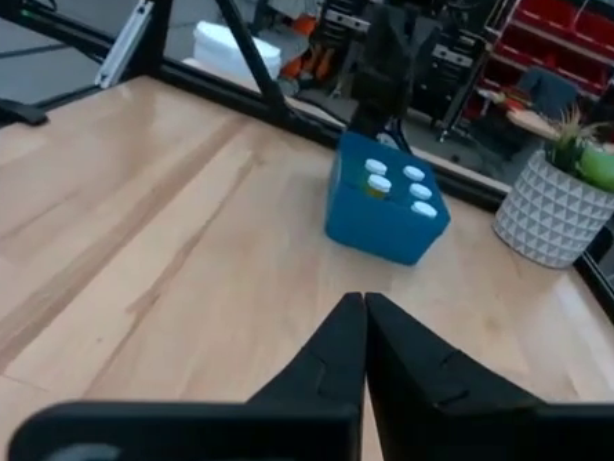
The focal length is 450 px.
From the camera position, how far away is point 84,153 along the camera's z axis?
0.457 meters

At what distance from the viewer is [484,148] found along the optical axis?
3.417m

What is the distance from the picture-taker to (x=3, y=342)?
0.260 m

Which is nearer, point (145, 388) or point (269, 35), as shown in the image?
point (145, 388)

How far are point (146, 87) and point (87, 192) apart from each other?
0.319 meters

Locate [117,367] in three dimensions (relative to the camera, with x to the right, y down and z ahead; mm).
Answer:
(-114, 83, 271)

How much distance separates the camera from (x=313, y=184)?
0.584 m

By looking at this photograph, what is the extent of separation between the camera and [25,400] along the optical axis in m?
0.237

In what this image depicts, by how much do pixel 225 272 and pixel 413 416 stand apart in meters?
0.324

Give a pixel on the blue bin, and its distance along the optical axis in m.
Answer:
(384,221), 0.457 m

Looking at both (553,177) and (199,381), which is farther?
(553,177)

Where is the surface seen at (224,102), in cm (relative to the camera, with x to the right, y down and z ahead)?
(-13.0, -20.2, 71.0)

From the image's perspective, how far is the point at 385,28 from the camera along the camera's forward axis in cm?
45.8

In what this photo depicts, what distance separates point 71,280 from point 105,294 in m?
0.026

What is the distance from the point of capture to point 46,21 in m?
0.705

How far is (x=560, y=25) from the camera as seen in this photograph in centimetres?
368.4

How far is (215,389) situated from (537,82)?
3556 millimetres

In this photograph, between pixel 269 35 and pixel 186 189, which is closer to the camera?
pixel 186 189
